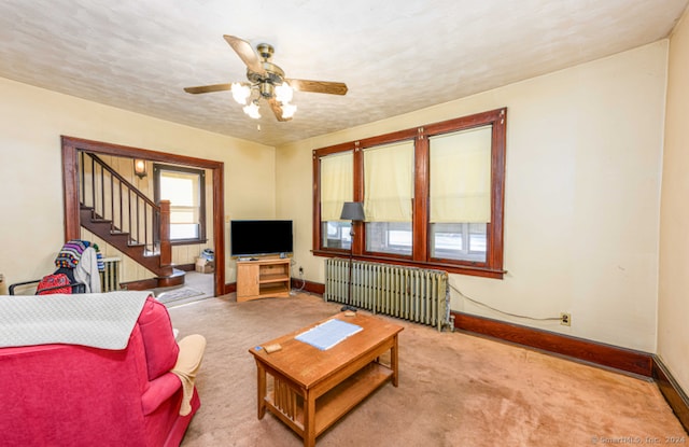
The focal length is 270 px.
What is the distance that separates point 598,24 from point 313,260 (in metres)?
4.25

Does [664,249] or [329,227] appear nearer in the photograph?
[664,249]

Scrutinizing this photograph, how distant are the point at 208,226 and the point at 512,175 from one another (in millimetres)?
6577

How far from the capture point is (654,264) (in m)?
2.28

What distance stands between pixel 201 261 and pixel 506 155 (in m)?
6.43

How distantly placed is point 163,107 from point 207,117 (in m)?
0.51

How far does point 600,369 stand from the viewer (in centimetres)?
241

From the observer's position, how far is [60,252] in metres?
2.95

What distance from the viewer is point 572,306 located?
2619 millimetres

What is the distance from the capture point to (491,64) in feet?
8.19

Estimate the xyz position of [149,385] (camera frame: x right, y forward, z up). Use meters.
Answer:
(-0.92, 1.30, -0.76)

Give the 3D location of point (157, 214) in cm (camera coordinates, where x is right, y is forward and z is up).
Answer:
(-384, 564, 18)

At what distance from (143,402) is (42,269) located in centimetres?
313

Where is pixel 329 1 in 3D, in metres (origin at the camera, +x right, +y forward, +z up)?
(-0.09, 1.77, 1.43)

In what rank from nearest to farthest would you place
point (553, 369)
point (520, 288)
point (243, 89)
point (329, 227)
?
point (243, 89), point (553, 369), point (520, 288), point (329, 227)

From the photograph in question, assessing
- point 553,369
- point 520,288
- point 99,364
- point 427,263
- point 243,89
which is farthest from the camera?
point 427,263

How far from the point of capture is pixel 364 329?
7.18 ft

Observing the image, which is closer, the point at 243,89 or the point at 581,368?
the point at 243,89

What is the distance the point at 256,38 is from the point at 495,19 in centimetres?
175

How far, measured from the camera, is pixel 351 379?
6.94 ft

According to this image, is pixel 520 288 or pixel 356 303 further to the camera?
pixel 356 303

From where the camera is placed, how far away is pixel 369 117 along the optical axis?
3826 millimetres

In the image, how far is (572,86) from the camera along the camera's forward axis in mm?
2572
